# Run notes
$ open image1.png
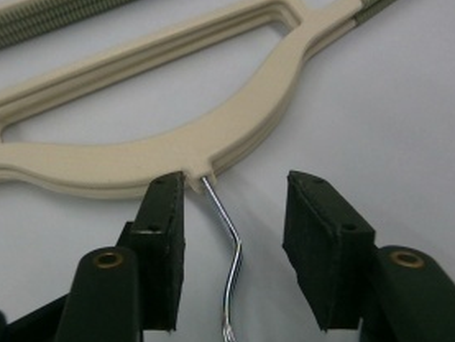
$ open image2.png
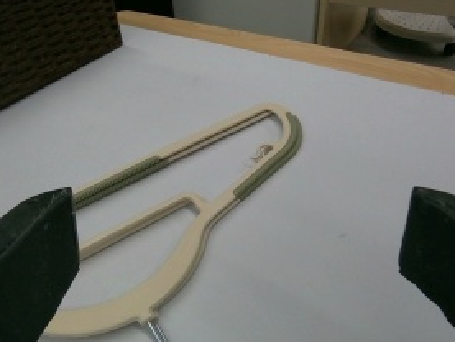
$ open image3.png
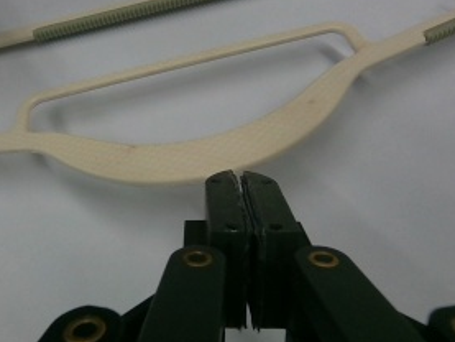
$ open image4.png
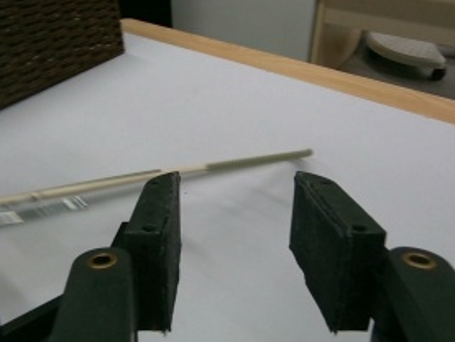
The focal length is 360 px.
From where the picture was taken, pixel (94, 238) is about 27.0 centimeters away.
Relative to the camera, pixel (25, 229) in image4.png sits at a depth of 27.7 centimeters.
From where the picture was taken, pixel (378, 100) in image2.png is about 36.9 centimeters away.
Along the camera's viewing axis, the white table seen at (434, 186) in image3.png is 14.4 centimeters out.
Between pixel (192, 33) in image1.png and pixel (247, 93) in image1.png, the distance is 4.8 centimeters.
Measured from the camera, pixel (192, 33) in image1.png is 17.0 centimeters away.
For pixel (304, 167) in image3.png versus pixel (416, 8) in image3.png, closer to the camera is pixel (304, 167) in image3.png.
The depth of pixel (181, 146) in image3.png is 11.9 centimeters.
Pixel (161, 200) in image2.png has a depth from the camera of 28.8 centimeters.
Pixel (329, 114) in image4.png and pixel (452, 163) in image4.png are 12.6 centimeters apart.
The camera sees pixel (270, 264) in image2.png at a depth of 23.8 centimeters.
